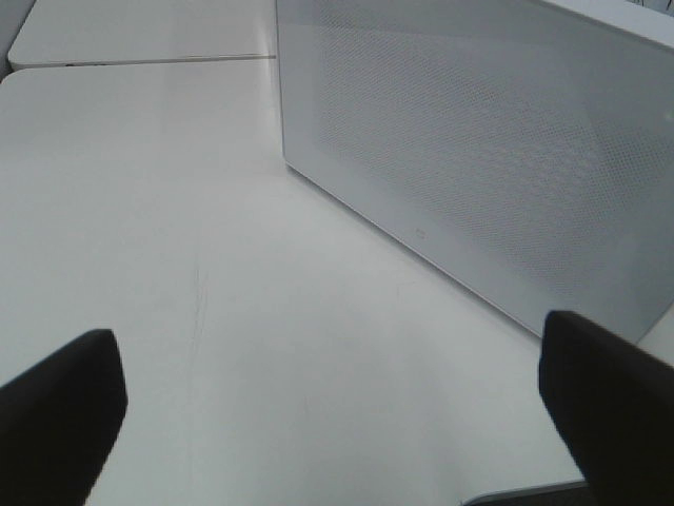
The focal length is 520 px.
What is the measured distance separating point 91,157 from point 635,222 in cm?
49.6

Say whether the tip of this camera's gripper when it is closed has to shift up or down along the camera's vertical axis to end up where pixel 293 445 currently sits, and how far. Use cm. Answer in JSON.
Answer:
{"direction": "down", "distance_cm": 11.6}

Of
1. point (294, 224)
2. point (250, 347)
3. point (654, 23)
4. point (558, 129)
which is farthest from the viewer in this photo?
point (294, 224)

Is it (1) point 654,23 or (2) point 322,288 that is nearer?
(1) point 654,23

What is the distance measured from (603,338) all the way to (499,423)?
0.301 m

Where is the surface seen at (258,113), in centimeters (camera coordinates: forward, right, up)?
(60.1, -8.8, 13.5)

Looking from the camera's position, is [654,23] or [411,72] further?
[411,72]

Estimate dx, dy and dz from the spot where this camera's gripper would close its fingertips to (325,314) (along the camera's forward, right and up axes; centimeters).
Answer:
(30.6, -0.7, -3.8)

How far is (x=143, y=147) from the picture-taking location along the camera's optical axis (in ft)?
1.829

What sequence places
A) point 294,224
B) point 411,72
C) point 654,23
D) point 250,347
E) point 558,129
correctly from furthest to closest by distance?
1. point 294,224
2. point 250,347
3. point 411,72
4. point 558,129
5. point 654,23

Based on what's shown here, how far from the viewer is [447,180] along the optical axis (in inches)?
14.75

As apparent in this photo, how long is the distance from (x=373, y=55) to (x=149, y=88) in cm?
36.9

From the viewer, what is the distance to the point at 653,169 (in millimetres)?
261

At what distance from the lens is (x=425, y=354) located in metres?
0.406

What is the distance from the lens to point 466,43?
301mm

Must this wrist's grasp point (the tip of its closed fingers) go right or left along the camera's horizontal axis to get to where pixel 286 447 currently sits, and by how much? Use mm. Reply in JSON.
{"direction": "left", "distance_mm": 33}

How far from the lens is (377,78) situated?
1.207ft

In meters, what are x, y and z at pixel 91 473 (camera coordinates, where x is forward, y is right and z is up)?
(0.106, -0.049, -0.049)

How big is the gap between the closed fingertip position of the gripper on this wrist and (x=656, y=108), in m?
0.213

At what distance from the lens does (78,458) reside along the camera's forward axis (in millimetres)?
101

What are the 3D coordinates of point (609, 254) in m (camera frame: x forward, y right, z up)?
(0.309, 0.162, -0.014)

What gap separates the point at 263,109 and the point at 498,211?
343 millimetres

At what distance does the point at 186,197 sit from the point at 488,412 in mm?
331

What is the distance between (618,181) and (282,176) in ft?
1.072

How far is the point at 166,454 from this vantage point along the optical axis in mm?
353

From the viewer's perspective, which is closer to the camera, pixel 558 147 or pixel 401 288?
pixel 558 147

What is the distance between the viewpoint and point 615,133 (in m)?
0.265
